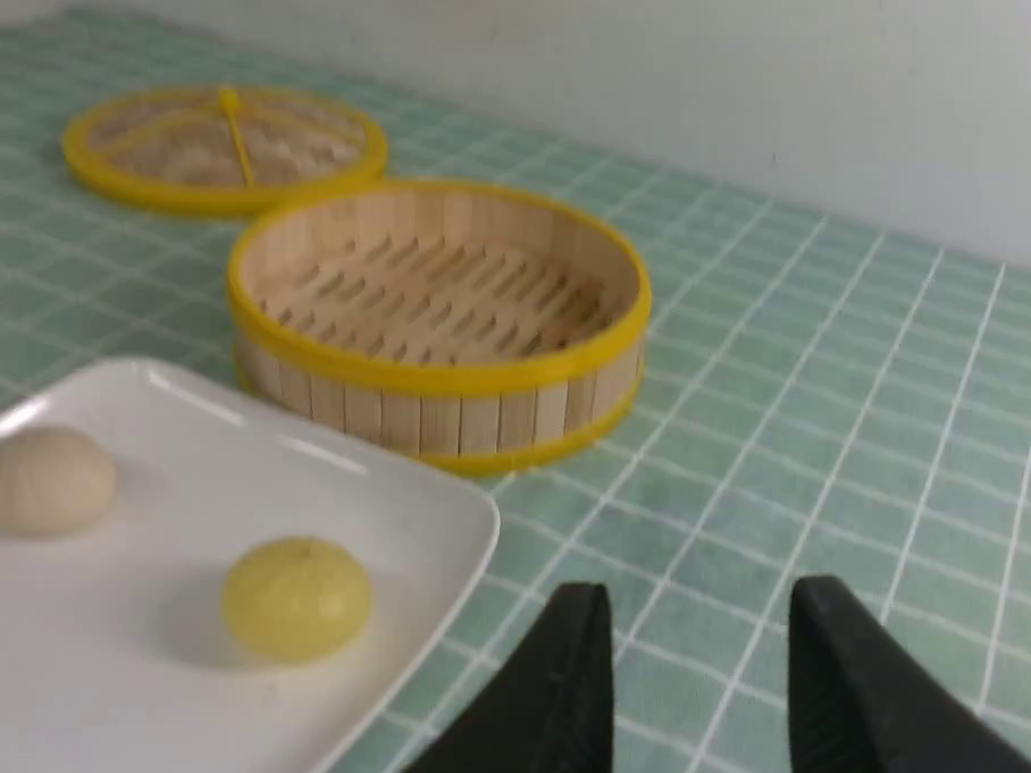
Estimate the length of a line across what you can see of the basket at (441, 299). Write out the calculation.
Actual size ~ 20.8 cm
Opposite edges: (228, 292), (641, 353)
Size in pixels = sqrt((641 - 228)**2 + (353 - 292)**2) = 417 px
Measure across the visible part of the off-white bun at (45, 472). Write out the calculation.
Actual size ~ 4.5 cm
Opposite edges: (45, 427), (45, 536)
Size in pixels = 536 - 427 = 109 px
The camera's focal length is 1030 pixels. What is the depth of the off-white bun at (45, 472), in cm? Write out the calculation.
Depth = focal length * actual size / size in pixels = 1030 * 4.5 / 109 = 42.5 cm
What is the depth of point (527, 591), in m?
0.46
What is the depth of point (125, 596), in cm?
41.8
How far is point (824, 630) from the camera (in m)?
0.10
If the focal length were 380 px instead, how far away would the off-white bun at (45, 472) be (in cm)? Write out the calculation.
Depth = focal length * actual size / size in pixels = 380 * 4.5 / 109 = 15.7 cm
